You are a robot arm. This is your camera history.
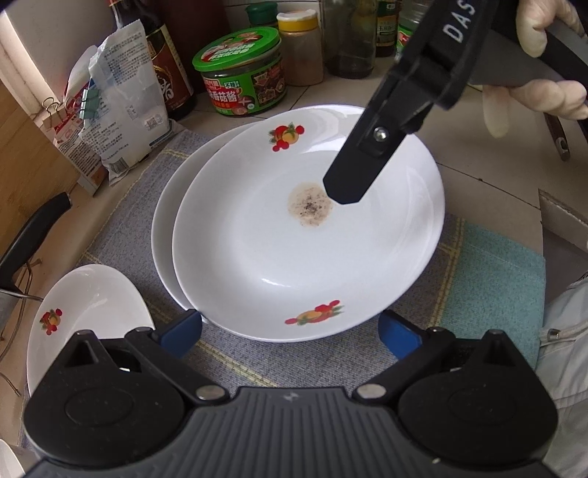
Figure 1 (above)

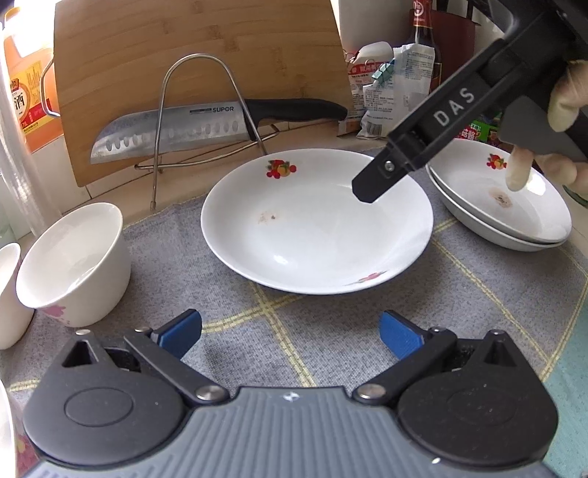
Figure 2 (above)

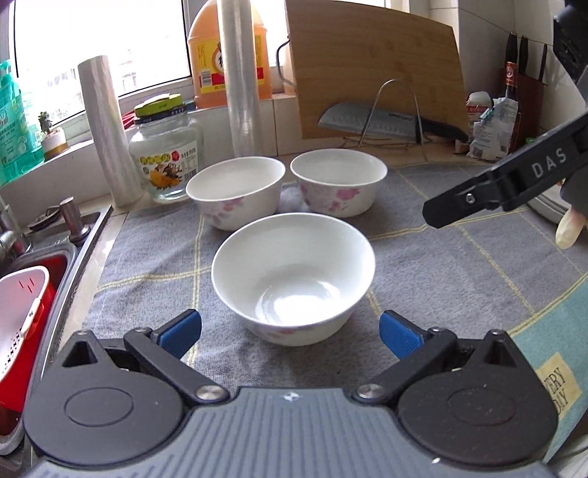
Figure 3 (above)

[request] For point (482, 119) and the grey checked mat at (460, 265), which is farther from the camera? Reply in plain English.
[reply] Of point (482, 119) and the grey checked mat at (460, 265), the more distant from the viewpoint is point (482, 119).
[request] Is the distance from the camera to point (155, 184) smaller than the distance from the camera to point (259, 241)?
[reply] nope
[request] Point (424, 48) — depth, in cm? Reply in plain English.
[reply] The photo places point (424, 48) at a depth of 36.2 centimeters.
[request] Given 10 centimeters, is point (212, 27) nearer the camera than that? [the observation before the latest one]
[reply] nope
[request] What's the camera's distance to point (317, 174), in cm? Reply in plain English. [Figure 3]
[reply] From where the picture was taken, point (317, 174) is about 33.6 centimeters away.
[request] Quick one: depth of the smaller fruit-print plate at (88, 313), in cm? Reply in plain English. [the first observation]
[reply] The smaller fruit-print plate at (88, 313) sits 19.2 centimeters from the camera.
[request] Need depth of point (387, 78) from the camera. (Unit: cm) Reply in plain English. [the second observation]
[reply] In camera coordinates, point (387, 78) has a depth of 31.6 centimeters.
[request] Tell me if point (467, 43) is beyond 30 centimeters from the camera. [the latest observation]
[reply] yep
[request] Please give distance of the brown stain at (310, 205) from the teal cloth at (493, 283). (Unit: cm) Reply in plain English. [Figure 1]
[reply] Straight-line distance, the brown stain at (310, 205) to the teal cloth at (493, 283): 15.3 centimeters.
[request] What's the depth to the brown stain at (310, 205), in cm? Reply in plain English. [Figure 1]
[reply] The brown stain at (310, 205) appears at a camera distance of 17.7 centimeters.
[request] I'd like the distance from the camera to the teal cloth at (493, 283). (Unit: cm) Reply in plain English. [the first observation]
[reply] The camera is separated from the teal cloth at (493, 283) by 16.9 centimeters.
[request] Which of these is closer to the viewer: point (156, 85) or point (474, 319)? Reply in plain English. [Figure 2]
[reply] Of the two, point (156, 85) and point (474, 319), the one nearest the camera is point (474, 319).
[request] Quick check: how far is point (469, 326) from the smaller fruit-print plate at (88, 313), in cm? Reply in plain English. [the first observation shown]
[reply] A string stretched from point (469, 326) to the smaller fruit-print plate at (88, 313) would measure 31.0 centimeters.
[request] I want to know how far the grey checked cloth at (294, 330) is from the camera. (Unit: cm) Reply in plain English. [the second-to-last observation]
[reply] Looking through the camera, the grey checked cloth at (294, 330) is about 16.0 centimeters away.
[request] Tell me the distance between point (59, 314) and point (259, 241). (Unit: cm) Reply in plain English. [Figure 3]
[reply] Measured point to point, point (59, 314) and point (259, 241) are 22.6 centimeters apart.
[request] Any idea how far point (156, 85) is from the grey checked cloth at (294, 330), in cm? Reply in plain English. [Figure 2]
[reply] In the real scene, point (156, 85) and the grey checked cloth at (294, 330) are separated by 26.5 centimeters, point to point.
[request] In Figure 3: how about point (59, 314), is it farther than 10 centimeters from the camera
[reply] yep
